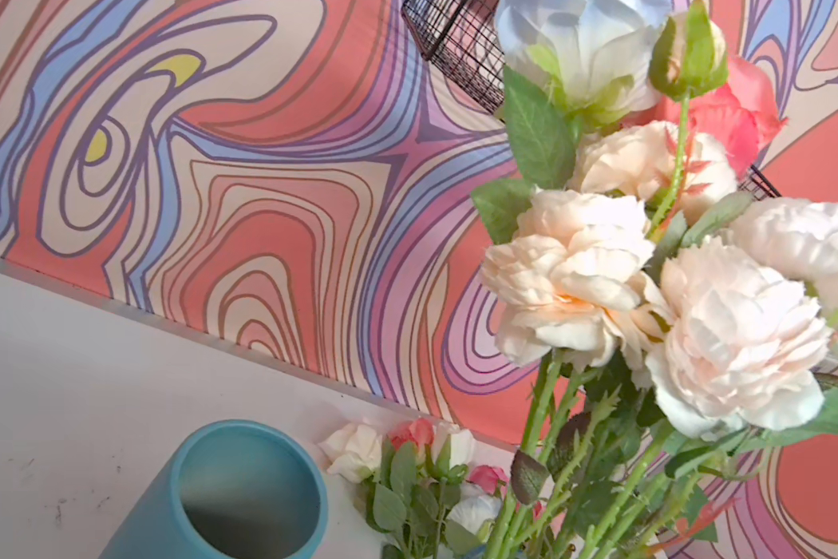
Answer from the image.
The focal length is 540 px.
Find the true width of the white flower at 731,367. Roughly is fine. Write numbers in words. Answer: five centimetres
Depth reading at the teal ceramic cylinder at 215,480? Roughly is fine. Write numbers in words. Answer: twenty-six centimetres
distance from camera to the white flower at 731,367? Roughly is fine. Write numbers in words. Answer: eighteen centimetres
